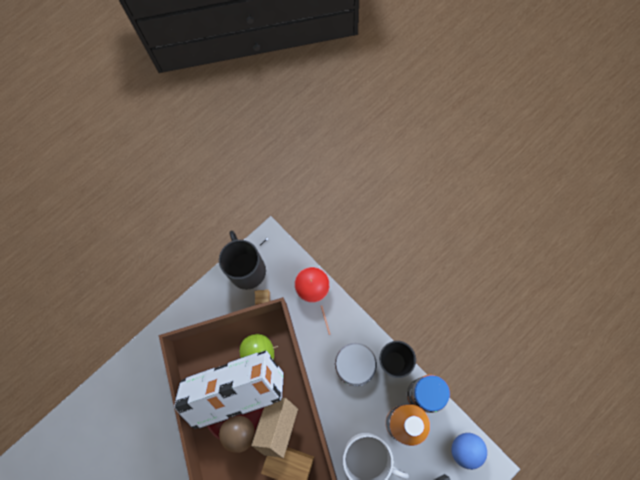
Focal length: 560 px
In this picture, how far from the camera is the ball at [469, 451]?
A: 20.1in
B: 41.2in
B
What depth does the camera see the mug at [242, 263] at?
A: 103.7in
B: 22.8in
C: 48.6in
C
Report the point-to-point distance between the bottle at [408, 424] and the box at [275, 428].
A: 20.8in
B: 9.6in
B
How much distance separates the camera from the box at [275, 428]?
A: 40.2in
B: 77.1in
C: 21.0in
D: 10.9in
A
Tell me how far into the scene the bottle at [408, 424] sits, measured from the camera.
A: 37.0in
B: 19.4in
A
